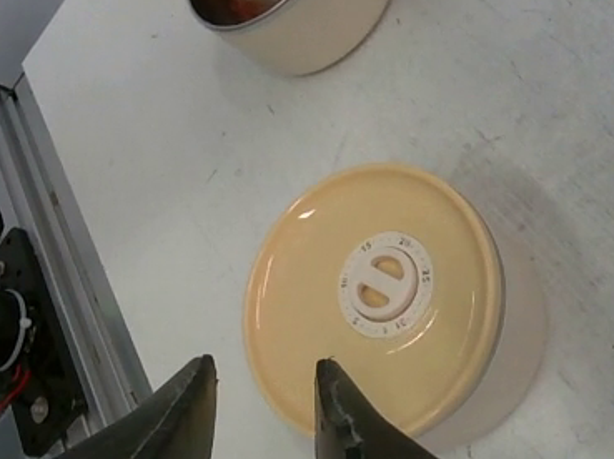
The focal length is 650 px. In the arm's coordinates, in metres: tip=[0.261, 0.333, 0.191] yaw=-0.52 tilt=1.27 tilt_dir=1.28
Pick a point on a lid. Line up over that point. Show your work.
Lid: at (378, 273)
Going straight down, the gripper lands at: (453, 423)
Gap right in the picture ≈ -0.025 m
Gap up in the picture ≈ 0.060 m
Picture right, in the arm's axes = (cos(yaw), sin(yaw)) = (cos(-0.52), sin(-0.52)) = (0.868, -0.497)
Picture up, in the arm's axes = (-sin(yaw), cos(yaw)) = (0.497, 0.868)
Move = gap right × picture right + gap up × picture up = -0.025 × (0.868, -0.497) + 0.060 × (0.497, 0.868) = (0.008, 0.065) m
Target = tip + move = (0.261, 0.333) + (0.008, 0.065) = (0.269, 0.398) m
Length of the move = √(0.008² + 0.065²) = 0.065 m
Lined up before moving (within 0.02 m)? 0.065 ≥ 0.02, so no
